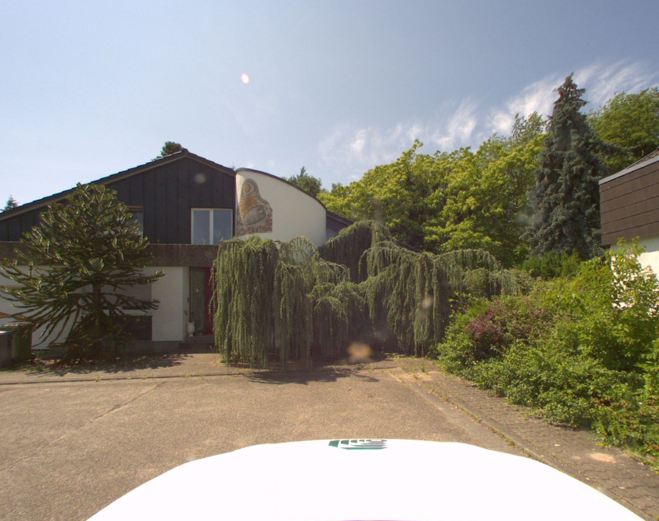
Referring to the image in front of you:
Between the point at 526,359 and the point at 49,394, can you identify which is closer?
the point at 526,359

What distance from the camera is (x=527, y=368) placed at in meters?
4.93

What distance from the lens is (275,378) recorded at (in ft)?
25.2

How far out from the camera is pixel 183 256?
1270cm

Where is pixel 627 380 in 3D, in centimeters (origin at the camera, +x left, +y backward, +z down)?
(-354, -387, 139)

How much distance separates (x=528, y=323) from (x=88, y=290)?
519 inches

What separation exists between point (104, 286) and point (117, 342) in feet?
5.54

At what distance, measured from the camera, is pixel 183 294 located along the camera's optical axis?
1271cm

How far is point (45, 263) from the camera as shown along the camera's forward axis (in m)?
10.4

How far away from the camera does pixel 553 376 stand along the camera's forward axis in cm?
449

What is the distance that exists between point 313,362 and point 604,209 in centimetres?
771

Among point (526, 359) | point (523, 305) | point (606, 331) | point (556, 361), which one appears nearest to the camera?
point (606, 331)

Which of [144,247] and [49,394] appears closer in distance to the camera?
[49,394]

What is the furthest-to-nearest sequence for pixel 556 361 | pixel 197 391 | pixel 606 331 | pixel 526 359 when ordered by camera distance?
pixel 197 391 > pixel 526 359 > pixel 556 361 > pixel 606 331

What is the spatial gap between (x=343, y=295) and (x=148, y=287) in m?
7.01

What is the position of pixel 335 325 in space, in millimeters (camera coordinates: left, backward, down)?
(-187, -9538, 1743)

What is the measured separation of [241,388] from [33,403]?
3472mm

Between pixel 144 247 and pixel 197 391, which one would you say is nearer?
pixel 197 391

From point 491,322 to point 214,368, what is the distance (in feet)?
22.0

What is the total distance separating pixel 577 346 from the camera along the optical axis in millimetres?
5015

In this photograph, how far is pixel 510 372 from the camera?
18.3ft

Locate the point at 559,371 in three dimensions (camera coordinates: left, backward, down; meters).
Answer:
(-3.10, -4.47, 1.46)

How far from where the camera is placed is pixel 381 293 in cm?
1099
